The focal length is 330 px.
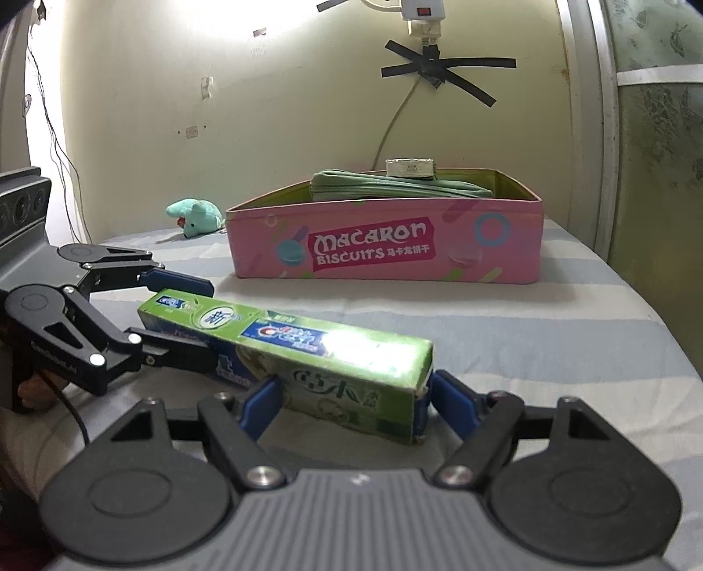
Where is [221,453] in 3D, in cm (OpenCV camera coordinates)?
(-3.2, 3.3, 6.5)

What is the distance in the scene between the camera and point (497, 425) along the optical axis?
0.246ft

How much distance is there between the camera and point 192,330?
16.0 cm

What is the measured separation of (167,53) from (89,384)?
721 mm

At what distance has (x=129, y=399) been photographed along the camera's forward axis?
0.162 m

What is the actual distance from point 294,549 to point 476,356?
0.156 metres

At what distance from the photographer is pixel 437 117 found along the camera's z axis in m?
0.464

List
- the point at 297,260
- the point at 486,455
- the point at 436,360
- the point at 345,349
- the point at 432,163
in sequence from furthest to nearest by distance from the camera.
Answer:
the point at 432,163 > the point at 297,260 > the point at 436,360 > the point at 345,349 > the point at 486,455

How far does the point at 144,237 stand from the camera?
0.605 metres

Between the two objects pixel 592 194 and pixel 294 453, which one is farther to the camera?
pixel 592 194

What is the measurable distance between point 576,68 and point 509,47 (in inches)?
4.60

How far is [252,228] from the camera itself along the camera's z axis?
11.13 inches

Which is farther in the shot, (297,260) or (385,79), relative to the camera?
(385,79)

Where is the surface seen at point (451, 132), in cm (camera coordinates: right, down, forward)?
(14.6, -28.4, 47.2)

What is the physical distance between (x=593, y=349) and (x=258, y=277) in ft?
0.931

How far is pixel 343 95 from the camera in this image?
47.0 cm

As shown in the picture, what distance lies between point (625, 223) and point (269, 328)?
1.709ft

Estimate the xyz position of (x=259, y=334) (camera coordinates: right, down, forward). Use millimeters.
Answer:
(-44, 12, 137)

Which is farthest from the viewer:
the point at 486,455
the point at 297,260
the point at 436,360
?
the point at 297,260

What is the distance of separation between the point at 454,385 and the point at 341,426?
2.04 inches

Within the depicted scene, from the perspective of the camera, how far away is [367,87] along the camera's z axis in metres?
0.457

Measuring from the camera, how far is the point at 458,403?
0.105m

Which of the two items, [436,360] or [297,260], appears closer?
[436,360]
